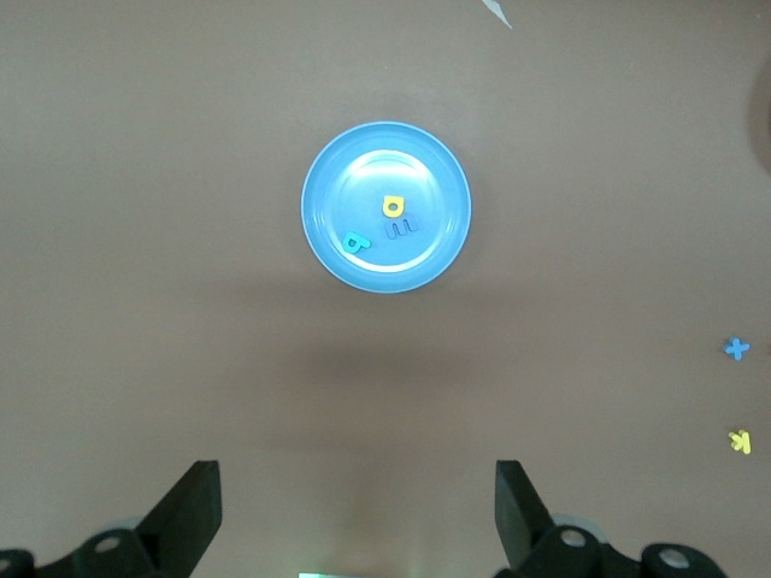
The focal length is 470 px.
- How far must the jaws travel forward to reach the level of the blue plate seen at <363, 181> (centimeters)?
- 40.6 centimeters
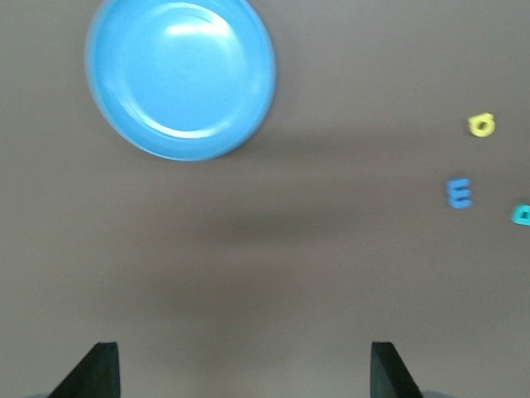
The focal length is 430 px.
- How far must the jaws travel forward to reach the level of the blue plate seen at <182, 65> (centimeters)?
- 32.2 centimeters
